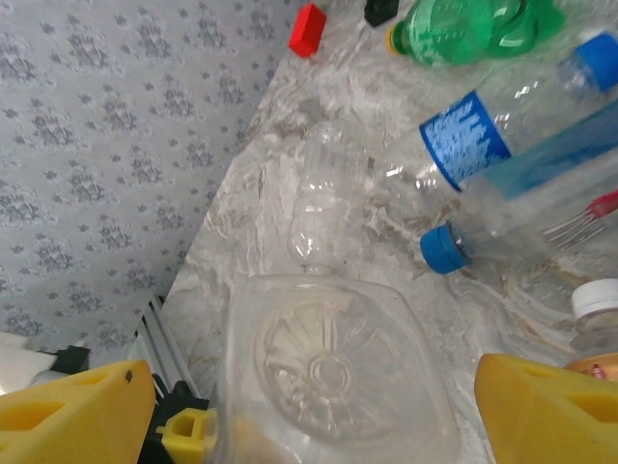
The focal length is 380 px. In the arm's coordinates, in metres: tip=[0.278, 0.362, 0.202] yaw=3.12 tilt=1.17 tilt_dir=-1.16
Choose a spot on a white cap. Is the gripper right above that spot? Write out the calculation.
White cap: at (597, 295)
Spot straight below the gripper: (554, 416)
Offset right in the picture ≈ 0.044 m
Offset up in the picture ≈ 0.047 m
Picture right, in the arm's axes = (cos(yaw), sin(yaw)) = (cos(3.12), sin(3.12)) = (-1.000, 0.022)
Picture up, in the arm's axes = (-sin(yaw), cos(yaw)) = (-0.022, -1.000)
Move = offset right × picture right + offset up × picture up = 0.044 × (-1.000, 0.022) + 0.047 × (-0.022, -1.000) = (-0.045, -0.046) m
New position = tip + move = (0.278, 0.362) + (-0.045, -0.046) = (0.233, 0.316) m
Distance to move = √((-0.045)² + (-0.046)²) = 0.064 m
Lined up (within 0.02 m)? 0.064 ≥ 0.02, so no
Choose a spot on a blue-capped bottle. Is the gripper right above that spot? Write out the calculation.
Blue-capped bottle: at (533, 99)
Spot straight below the gripper: (554, 416)
Offset right in the picture ≈ 0.058 m (as if seen from straight overhead; perspective puts the point's pixel left of the landing spot)
Offset up in the picture ≈ 0.159 m
Picture right, in the arm's axes = (cos(yaw), sin(yaw)) = (cos(3.12), sin(3.12)) = (-1.000, 0.022)
Picture up, in the arm's axes = (-sin(yaw), cos(yaw)) = (-0.022, -1.000)
Move = offset right × picture right + offset up × picture up = 0.058 × (-1.000, 0.022) + 0.159 × (-0.022, -1.000) = (-0.061, -0.158) m
New position = tip + move = (0.278, 0.362) + (-0.061, -0.158) = (0.217, 0.204) m
Distance to move = √((-0.061)² + (-0.158)²) = 0.169 m
Lined up (within 0.02 m)? 0.169 ≥ 0.02, so no
